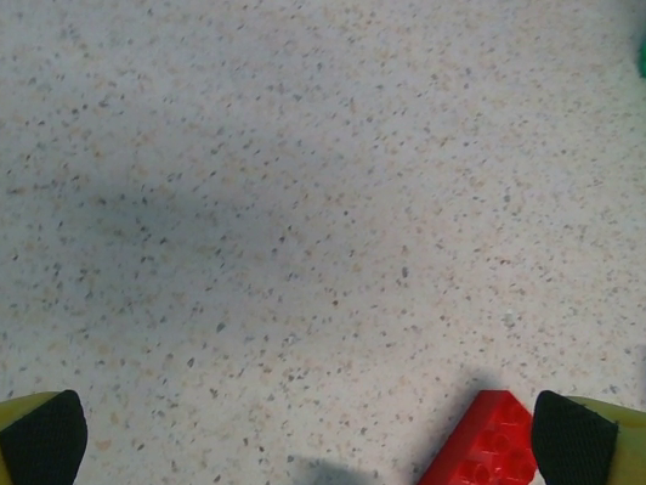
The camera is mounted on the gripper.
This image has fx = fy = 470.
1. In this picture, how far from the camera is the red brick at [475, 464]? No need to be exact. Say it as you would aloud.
twenty centimetres
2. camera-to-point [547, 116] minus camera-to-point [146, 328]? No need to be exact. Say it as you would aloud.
twelve centimetres
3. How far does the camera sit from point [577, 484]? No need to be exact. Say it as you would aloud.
eight centimetres
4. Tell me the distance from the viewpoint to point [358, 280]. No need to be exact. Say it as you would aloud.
twenty-three centimetres
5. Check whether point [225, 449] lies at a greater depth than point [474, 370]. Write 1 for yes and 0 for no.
0
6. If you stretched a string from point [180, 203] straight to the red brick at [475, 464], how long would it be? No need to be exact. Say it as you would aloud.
seventeen centimetres
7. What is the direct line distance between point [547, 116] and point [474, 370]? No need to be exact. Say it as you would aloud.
seventeen centimetres
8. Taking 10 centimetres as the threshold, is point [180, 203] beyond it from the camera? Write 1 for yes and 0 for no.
1
